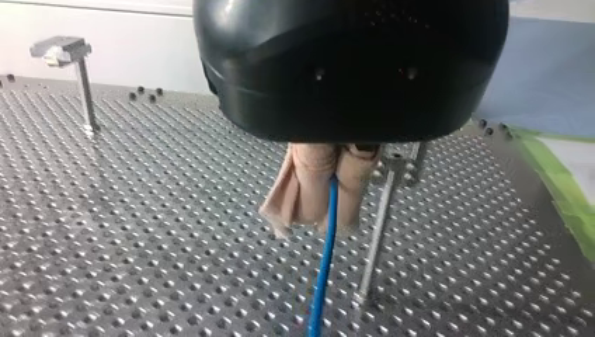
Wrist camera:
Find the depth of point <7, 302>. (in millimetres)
Approximately 297 millimetres
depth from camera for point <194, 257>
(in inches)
Approximately 13.9 inches
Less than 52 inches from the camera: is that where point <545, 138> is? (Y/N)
Y
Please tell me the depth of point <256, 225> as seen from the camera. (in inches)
Approximately 15.5 inches
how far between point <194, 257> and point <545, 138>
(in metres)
Approximately 0.546 metres
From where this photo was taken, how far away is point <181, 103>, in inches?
Approximately 25.0 inches
